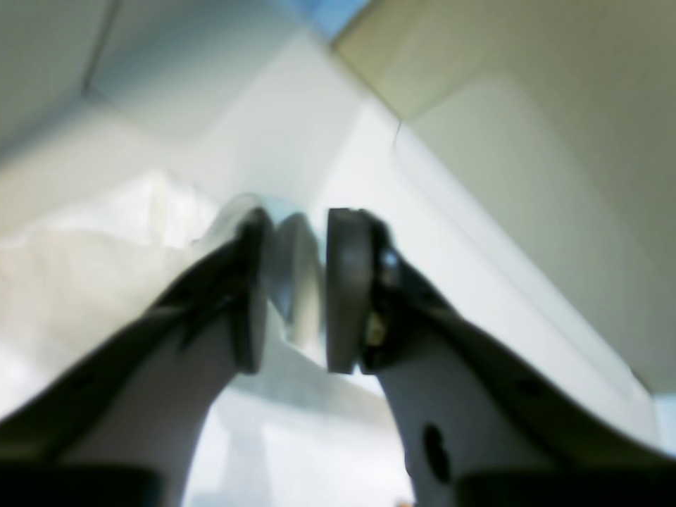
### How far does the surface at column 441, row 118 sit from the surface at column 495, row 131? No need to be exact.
~44 mm

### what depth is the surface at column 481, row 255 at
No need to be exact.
~416 mm

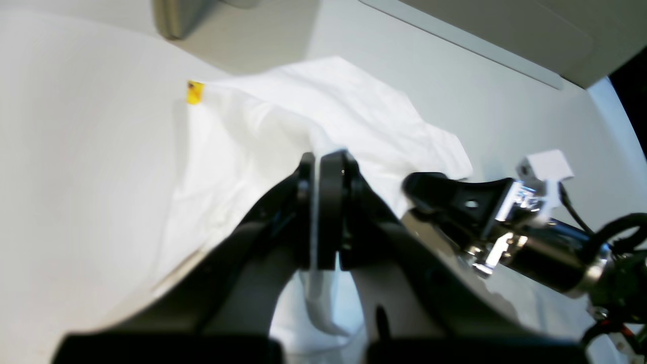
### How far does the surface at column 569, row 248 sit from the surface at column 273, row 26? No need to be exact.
~419 mm

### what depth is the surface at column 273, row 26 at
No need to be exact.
~382 mm

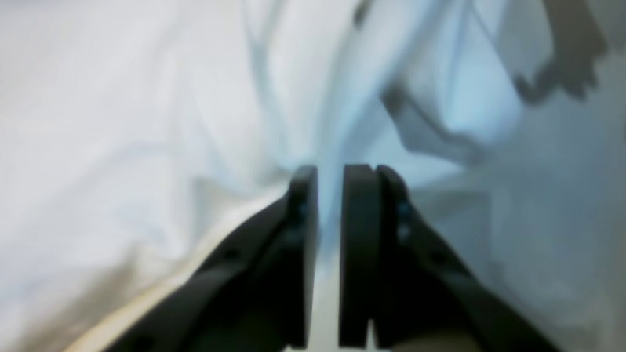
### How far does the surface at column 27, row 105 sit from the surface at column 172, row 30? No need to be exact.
~61 mm

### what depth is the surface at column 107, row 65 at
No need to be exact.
~173 mm

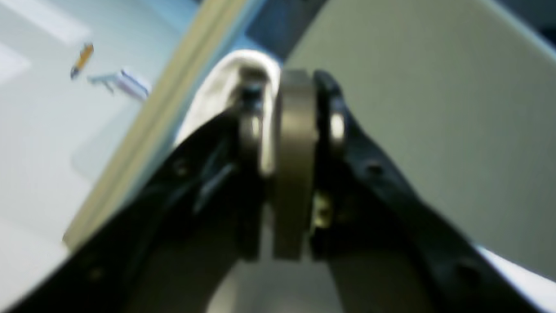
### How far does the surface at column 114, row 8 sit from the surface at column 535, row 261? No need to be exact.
~962 mm

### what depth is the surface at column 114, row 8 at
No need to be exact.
~951 mm

